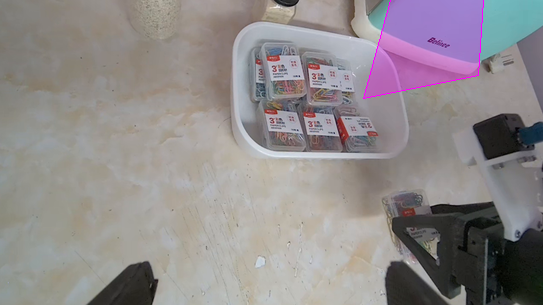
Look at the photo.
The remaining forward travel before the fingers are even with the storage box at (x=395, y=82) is 32.7 centimeters.
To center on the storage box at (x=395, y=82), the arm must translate right.
